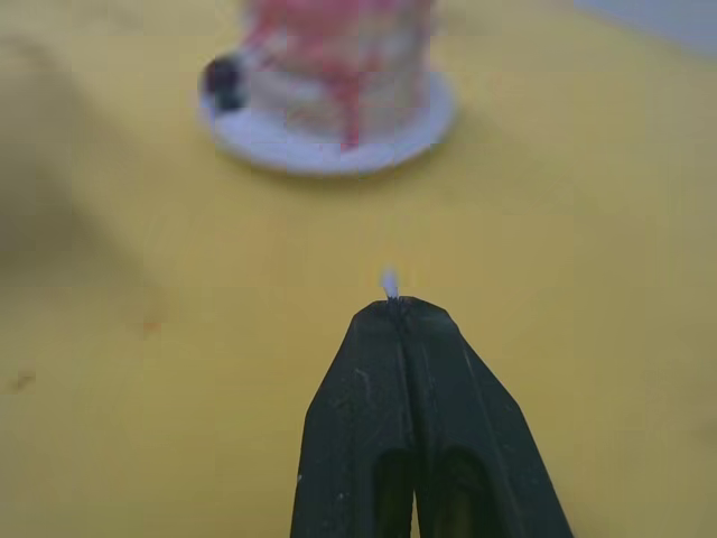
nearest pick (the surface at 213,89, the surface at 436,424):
surface at 436,424
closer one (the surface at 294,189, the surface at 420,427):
surface at 420,427
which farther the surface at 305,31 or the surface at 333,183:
surface at 333,183
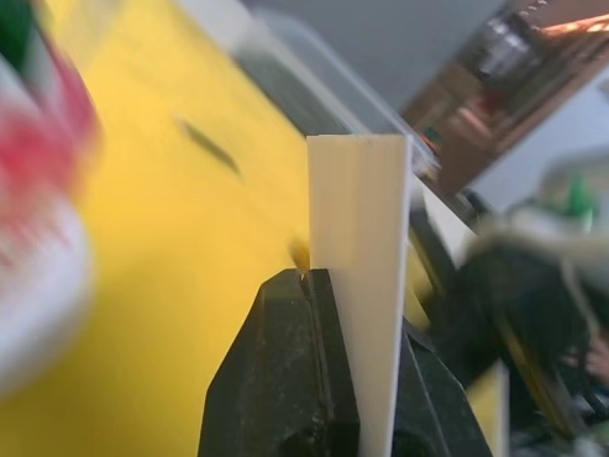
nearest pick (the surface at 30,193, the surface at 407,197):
surface at 407,197
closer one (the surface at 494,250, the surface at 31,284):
surface at 31,284
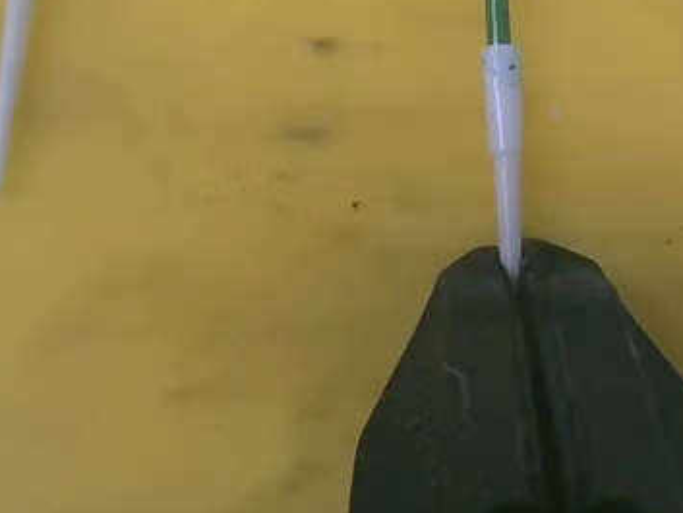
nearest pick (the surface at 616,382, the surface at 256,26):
surface at 616,382
